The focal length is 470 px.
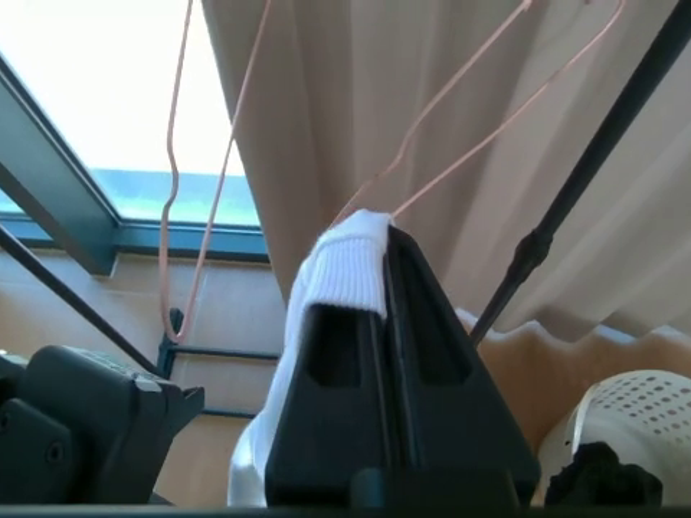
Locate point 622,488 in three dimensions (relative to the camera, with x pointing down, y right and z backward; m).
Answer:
(0.422, 0.509, -0.864)

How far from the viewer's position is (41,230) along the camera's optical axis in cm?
146.4

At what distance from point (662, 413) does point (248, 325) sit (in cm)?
108.8

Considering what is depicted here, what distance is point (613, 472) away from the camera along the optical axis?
2.853 ft

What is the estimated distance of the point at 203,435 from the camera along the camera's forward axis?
126.0cm

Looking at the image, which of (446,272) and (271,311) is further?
(271,311)

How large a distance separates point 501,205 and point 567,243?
6.56 inches

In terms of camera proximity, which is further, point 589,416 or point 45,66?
point 589,416

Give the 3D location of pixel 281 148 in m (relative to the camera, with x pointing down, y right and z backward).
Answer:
(-0.188, -0.110, -0.797)

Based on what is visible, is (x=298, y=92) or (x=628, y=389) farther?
(x=628, y=389)

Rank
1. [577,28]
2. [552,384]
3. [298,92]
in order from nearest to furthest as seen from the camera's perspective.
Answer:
[577,28] → [298,92] → [552,384]

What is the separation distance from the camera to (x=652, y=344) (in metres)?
1.391

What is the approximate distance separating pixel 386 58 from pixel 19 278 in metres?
1.439

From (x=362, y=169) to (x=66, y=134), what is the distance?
2.827 ft

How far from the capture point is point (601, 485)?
2.888ft

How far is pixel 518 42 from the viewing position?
56.9cm

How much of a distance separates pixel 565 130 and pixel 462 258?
38.5 centimetres

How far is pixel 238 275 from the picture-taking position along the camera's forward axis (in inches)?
57.71

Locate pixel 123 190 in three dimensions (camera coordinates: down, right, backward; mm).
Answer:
(-204, -662, -1373)

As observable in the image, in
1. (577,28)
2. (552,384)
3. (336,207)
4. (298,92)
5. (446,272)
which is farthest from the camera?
(552,384)

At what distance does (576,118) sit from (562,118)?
24 millimetres

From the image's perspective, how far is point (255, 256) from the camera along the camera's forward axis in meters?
1.448

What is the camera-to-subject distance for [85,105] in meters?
1.069
